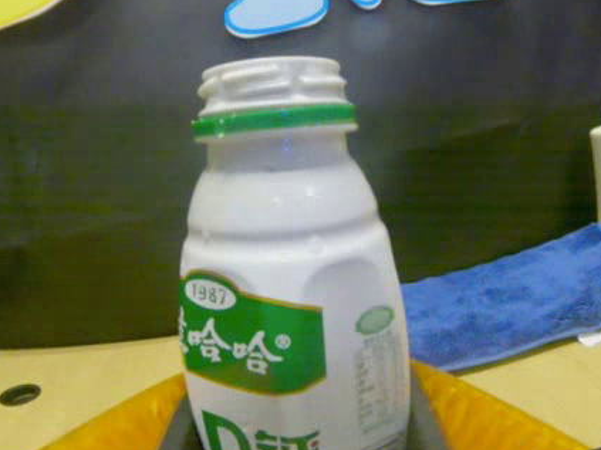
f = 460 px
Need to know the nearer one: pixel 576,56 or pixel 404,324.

pixel 404,324

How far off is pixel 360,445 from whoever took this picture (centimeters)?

10 cm

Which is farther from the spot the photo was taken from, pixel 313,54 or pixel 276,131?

pixel 313,54

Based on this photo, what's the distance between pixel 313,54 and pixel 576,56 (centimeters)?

37 cm

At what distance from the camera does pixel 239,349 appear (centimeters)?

9 cm

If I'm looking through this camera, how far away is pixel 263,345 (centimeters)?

9 cm

